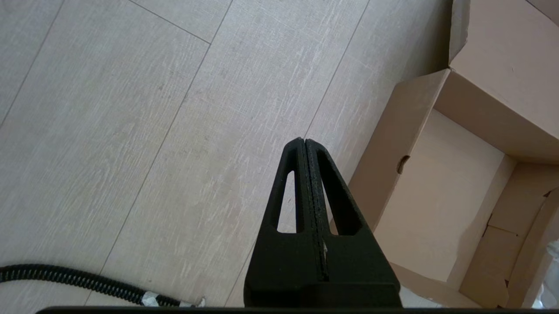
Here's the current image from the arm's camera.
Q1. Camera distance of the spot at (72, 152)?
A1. Along the camera's viewing axis, the spot at (72, 152) is 13.8 inches out.

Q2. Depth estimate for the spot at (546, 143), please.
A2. The range from the camera to the spot at (546, 143) is 17.6 inches.

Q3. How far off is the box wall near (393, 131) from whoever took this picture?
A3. Looking through the camera, the box wall near (393, 131) is about 16.6 inches away.

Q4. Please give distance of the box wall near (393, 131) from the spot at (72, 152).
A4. The estimated distance from the spot at (72, 152) to the box wall near (393, 131) is 17.1 inches.

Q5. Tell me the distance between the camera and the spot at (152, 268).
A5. From the lens, the spot at (152, 268) is about 15.2 inches away.

